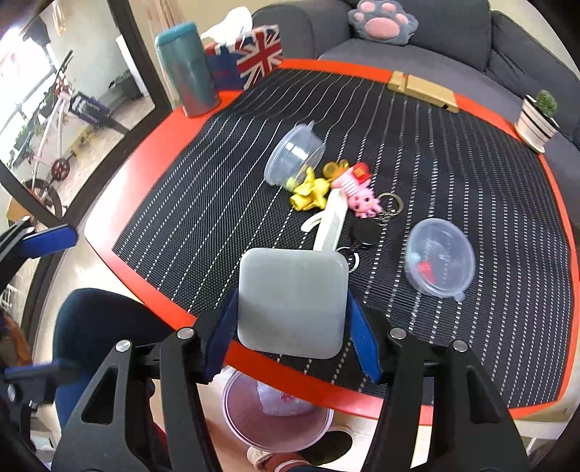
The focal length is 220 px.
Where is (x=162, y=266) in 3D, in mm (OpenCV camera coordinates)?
(-117, 28, 180)

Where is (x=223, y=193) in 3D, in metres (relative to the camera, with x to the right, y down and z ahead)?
(-0.066, -0.041, 0.211)

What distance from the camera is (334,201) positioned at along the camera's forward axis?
16.3cm

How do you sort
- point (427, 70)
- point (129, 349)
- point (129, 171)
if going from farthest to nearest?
point (427, 70), point (129, 171), point (129, 349)

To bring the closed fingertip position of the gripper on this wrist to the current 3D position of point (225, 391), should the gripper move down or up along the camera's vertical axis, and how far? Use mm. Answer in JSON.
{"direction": "down", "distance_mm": 258}

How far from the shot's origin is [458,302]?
135mm

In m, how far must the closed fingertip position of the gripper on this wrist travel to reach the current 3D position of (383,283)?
0.07

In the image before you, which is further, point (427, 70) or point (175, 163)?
point (427, 70)

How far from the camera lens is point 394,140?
218 millimetres

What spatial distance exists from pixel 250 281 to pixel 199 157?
0.20m

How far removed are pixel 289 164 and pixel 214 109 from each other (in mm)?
237

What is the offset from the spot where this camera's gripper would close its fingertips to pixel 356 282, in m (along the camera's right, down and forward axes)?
(0.048, -0.002, 0.027)

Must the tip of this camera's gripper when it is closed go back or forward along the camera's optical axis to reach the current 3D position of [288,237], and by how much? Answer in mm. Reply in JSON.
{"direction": "forward", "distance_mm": 51}

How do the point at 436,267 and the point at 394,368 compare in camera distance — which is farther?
the point at 436,267

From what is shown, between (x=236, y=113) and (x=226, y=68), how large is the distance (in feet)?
0.37

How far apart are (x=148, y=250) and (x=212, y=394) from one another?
0.55m

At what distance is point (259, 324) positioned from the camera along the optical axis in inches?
4.23

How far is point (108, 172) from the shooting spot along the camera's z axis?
995 mm

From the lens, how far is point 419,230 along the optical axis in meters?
0.14

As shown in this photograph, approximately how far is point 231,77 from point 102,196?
0.29 metres

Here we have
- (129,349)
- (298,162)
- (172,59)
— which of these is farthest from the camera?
(172,59)

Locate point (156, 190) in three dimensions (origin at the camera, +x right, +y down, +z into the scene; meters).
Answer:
(-0.159, -0.053, 0.230)

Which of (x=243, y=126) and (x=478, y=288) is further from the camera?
(x=243, y=126)

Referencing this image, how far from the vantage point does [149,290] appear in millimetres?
170

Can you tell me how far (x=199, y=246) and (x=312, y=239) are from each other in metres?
0.10

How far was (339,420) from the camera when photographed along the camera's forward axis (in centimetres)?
44.1

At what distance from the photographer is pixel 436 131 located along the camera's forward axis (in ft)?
0.75
